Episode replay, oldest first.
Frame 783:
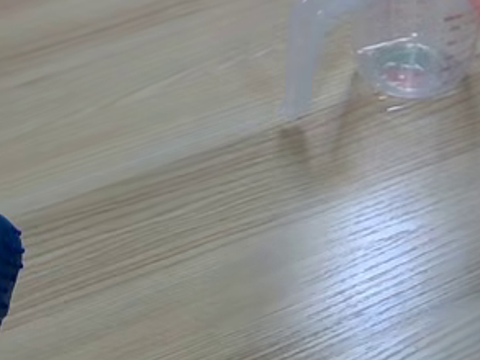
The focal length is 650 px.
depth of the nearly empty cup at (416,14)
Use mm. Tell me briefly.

I'd estimate 371 millimetres.

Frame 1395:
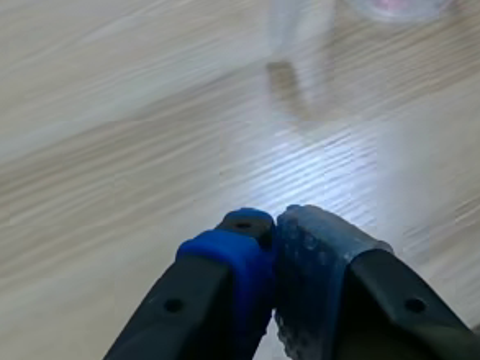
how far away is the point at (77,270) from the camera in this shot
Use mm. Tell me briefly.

Roughly 307 millimetres.

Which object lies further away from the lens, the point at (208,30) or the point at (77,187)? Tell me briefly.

The point at (208,30) sits farther back.

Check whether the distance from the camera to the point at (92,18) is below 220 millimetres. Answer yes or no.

no

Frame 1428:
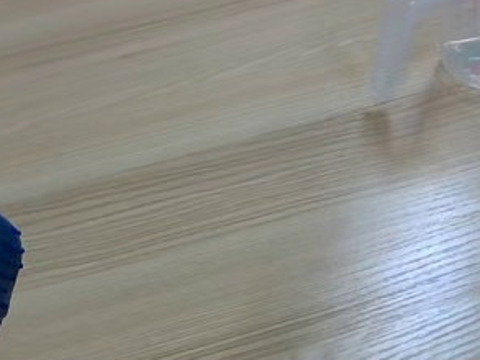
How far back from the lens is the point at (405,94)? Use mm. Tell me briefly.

The point at (405,94) sits about 454 millimetres away.

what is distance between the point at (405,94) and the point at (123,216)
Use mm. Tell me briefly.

Around 212 millimetres, point to point.

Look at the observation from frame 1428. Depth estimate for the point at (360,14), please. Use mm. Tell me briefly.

I'd estimate 533 millimetres.

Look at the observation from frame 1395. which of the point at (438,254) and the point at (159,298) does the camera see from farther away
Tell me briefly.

That's the point at (438,254).

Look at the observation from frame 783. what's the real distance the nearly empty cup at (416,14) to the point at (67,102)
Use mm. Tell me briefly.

Close to 246 millimetres.

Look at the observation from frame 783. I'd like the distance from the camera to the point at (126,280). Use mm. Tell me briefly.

Its depth is about 347 millimetres.

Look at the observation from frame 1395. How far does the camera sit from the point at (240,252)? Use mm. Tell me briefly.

The point at (240,252) sits about 110 millimetres away.

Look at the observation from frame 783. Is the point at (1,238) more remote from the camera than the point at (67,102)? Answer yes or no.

no

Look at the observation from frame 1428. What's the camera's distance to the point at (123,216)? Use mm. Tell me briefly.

Roughly 400 millimetres from the viewpoint.

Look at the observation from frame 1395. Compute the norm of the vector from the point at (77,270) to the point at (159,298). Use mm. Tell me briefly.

223 millimetres or so.

